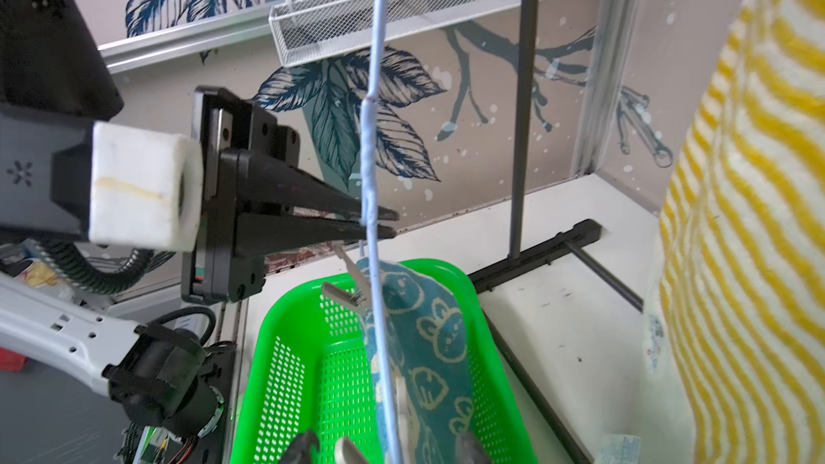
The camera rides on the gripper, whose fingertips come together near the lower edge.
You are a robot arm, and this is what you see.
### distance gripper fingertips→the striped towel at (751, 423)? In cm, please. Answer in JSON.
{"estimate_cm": 21.8}

